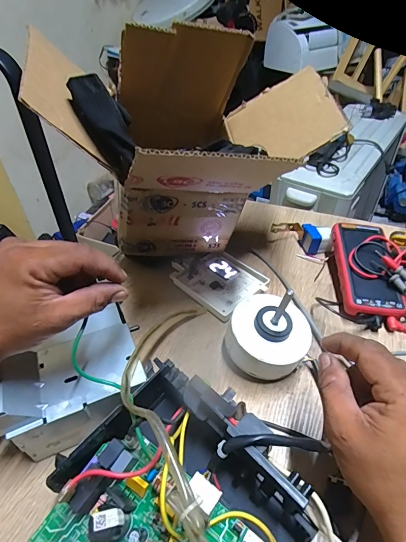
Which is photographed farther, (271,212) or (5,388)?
(271,212)

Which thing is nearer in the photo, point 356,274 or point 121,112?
point 121,112

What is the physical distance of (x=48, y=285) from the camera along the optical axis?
0.27 m

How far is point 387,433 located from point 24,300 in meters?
0.27

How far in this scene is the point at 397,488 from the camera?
219 millimetres

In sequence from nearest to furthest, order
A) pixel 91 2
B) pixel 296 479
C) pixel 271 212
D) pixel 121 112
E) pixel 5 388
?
pixel 296 479
pixel 5 388
pixel 121 112
pixel 271 212
pixel 91 2

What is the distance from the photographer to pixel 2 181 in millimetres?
1316

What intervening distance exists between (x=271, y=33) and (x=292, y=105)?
5.228 ft

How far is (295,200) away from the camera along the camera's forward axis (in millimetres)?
1100

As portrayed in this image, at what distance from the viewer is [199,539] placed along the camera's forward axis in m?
0.21

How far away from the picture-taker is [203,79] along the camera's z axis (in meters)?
0.43

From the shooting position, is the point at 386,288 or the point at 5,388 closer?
the point at 5,388

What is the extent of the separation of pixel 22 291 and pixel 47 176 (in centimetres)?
62.4

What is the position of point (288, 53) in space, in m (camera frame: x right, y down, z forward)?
(0.413, -1.052, 1.676)

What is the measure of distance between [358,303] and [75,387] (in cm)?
33.9

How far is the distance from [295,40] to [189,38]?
155.8cm

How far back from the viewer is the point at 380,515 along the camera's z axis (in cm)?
22.8

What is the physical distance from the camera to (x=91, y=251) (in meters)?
0.27

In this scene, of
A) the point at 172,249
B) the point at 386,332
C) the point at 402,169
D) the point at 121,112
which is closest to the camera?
the point at 121,112

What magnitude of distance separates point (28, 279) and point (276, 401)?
0.28m

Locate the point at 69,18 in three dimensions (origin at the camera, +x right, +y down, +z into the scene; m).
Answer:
(-0.553, -1.046, 1.431)

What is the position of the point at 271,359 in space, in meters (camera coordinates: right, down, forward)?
(0.071, 0.092, 0.358)

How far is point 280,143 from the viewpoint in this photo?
1.366 feet
